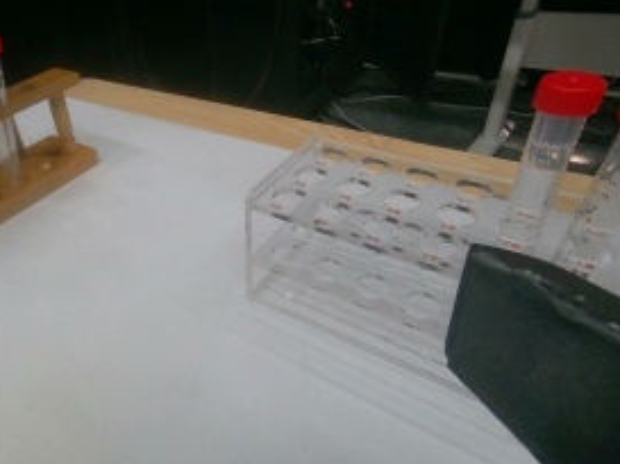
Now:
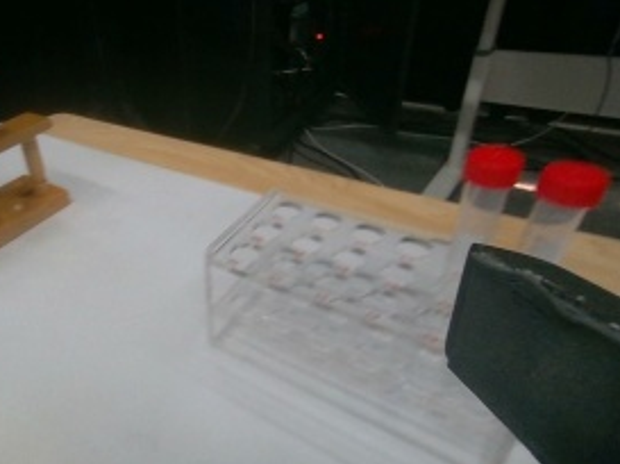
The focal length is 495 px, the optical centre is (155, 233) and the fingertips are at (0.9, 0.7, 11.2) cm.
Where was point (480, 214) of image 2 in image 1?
[548, 153]
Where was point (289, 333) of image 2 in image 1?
[334, 281]
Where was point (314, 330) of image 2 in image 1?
[362, 278]
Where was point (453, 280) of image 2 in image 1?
[517, 221]
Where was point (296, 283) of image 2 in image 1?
[344, 226]
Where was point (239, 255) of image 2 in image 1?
[282, 200]
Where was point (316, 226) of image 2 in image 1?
[364, 171]
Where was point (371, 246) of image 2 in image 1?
[424, 190]
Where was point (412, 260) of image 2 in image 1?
[469, 203]
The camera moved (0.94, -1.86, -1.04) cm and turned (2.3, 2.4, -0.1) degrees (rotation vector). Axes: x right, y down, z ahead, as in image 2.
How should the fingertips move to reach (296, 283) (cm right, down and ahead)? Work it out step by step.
In image 1: (344, 226)
Lens distortion: small
With the camera's turn undone = (344, 226) rotated by (-2.3, -2.4, 0.1) degrees = (321, 246)
Disparity in y = 246 - 283 = -37 px
Pixels from centre = 246 - 233 = 13 px
Depth = (focal length * move down - pixels from centre * move ahead) / disparity = (495 * (-1.86) - 13 * (-1.04)) / (-37) = (-920.7 - (-13.52)) / (-37) = -907.18 / (-37) = 24.5 cm
Right of the camera = (x - centre x) * depth / focal length = (296 - 155) * 24.5 / 495 = 7.0 cm
Down from the camera = (y - centre y) * depth / focal length = (283 - 233) * 24.5 / 495 = 2.5 cm
From the fingertips = (right, down, depth) - fingertips = (7.0, 2.5, 24.5) - (0.9, 0.7, 11.2) = (6.1, 1.8, 13.3) cm
Between the fingers? no
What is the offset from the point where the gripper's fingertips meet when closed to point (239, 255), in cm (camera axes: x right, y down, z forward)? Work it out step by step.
In image 1: (282, 200)
Lens distortion: small
With the camera's turn undone = (282, 200) rotated by (-2.3, -2.4, 0.1) degrees = (260, 220)
Disparity in y = 220 - 255 = -35 px
Pixels from centre = 220 - 233 = -13 px
Depth = (focal length * move down - pixels from centre * move ahead) / disparity = (495 * (-1.86) - (-13) * (-1.04)) / (-35) = (-920.7 - 13.52) / (-35) = -934.22 / (-35) = 26.7 cm
Right of the camera = (x - centre x) * depth / focal length = (239 - 155) * 26.7 / 495 = 4.5 cm
Down from the camera = (y - centre y) * depth / focal length = (255 - 233) * 26.7 / 495 = 1.2 cm
From the fingertips = (right, down, depth) - fingertips = (4.5, 1.2, 26.7) - (0.9, 0.7, 11.2) = (3.6, 0.5, 15.5) cm
Between the fingers? no
